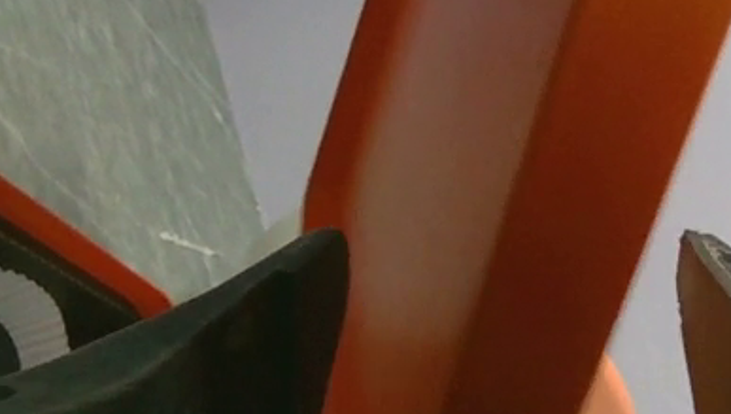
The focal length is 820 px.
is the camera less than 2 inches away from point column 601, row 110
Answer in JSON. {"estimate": false}
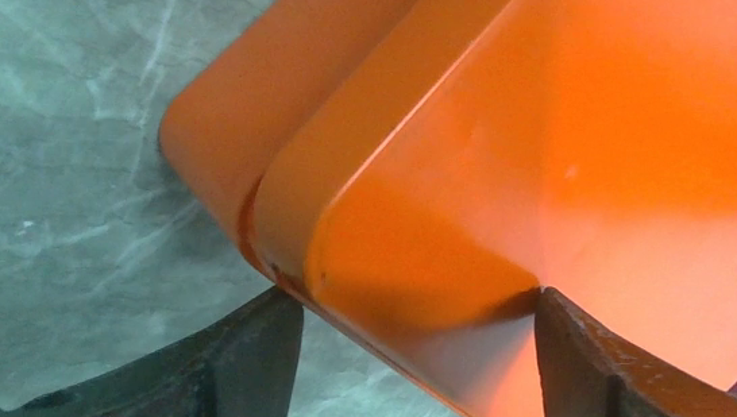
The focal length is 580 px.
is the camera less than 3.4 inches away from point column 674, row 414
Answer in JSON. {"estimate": true}
